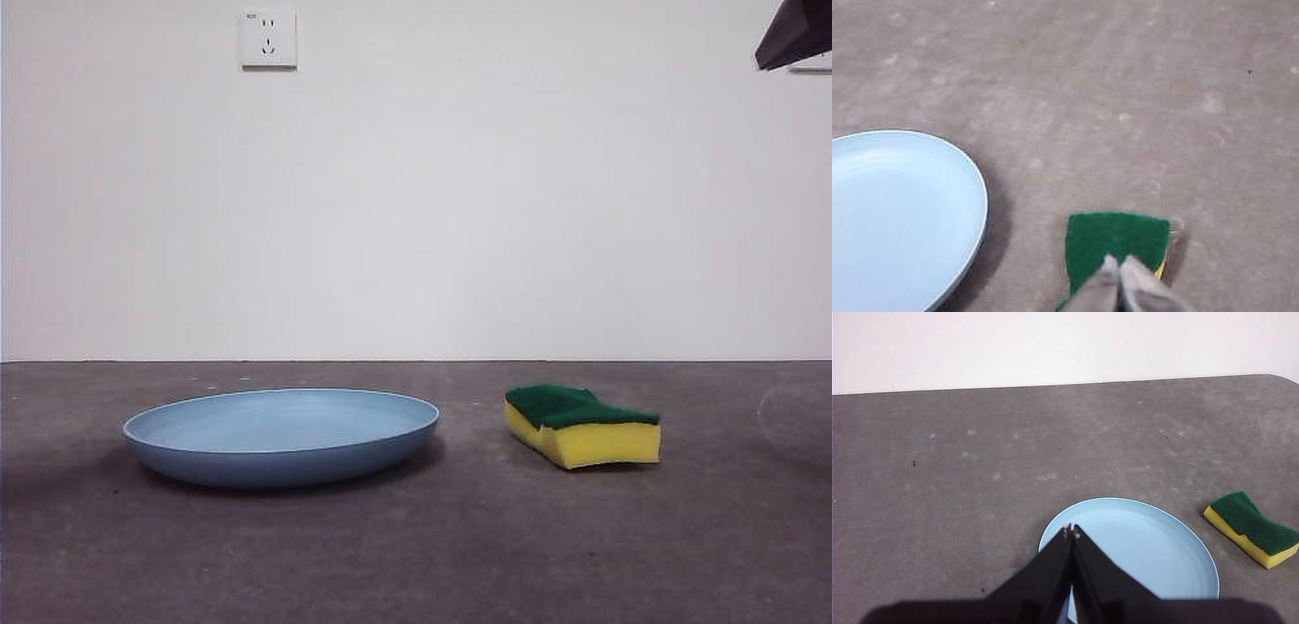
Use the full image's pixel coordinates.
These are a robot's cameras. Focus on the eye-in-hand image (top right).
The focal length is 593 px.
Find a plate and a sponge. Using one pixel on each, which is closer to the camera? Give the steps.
Plate: pixel (834, 244), depth ≈ 42.1 cm
Sponge: pixel (1110, 244), depth ≈ 36.5 cm
Compare the depths: 36.5 < 42.1
Answer: sponge
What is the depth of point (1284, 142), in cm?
46.4
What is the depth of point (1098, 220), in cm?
37.7
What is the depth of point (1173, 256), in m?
0.40
